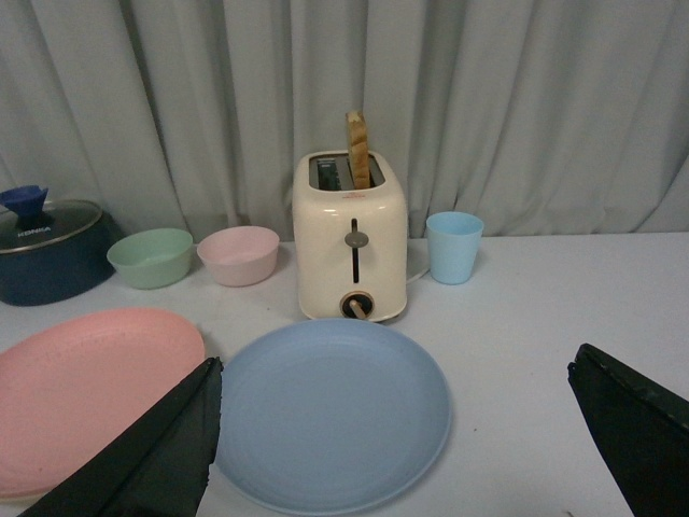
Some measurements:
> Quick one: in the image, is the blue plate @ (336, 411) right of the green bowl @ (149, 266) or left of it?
Right
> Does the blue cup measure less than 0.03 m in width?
No
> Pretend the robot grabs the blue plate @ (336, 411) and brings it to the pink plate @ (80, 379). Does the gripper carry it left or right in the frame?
Left
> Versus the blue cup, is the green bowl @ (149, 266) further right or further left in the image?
Left
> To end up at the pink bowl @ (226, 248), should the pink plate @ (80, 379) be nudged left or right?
Right
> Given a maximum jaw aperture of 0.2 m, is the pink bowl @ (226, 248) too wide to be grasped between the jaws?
No
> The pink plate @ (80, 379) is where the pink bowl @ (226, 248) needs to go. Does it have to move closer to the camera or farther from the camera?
Closer
